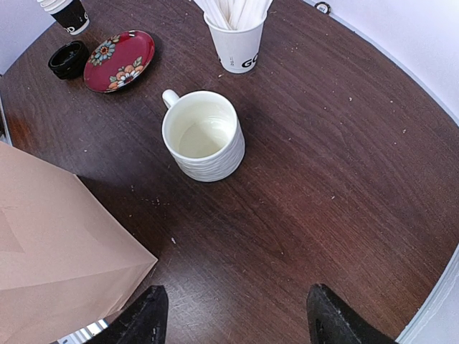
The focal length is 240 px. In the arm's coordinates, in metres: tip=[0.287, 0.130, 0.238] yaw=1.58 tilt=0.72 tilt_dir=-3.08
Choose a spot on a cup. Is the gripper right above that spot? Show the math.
Cup: at (203, 136)
Spot straight below the gripper: (244, 261)
Gap right in the image ≈ -0.053 m
Gap up in the image ≈ 0.173 m
Image right, in the arm's axes = (cos(yaw), sin(yaw)) = (cos(1.58), sin(1.58)) = (-0.009, 1.000)
Image up, in the arm's axes = (-sin(yaw), cos(yaw)) = (-1.000, -0.009)
Move = gap right · image right + gap up · image up = -0.053 · (-0.009, 1.000) + 0.173 · (-1.000, -0.009) = (-0.173, -0.055) m
New position = tip + move = (0.287, 0.130) + (-0.173, -0.055) = (0.114, 0.075) m
Length of the move = √((-0.173)² + (-0.055)²) = 0.182 m
Lined up (within 0.02 m)? 0.182 ≥ 0.02, so no
